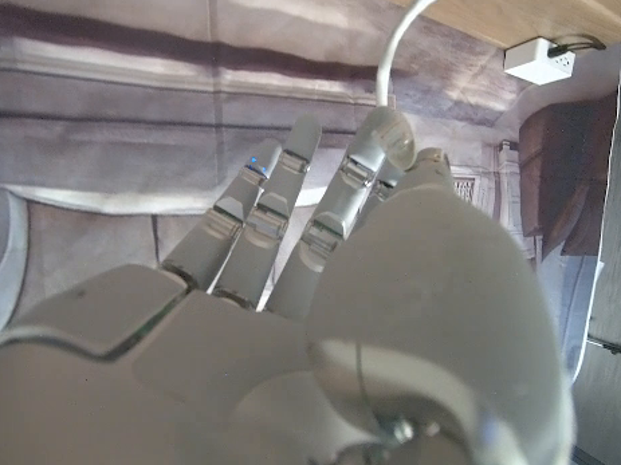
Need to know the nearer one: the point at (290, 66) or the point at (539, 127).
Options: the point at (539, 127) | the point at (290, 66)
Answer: the point at (290, 66)
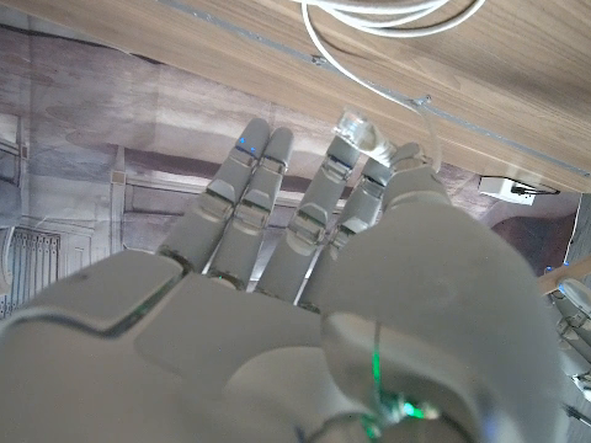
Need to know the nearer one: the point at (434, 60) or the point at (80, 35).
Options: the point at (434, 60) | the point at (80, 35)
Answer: the point at (434, 60)
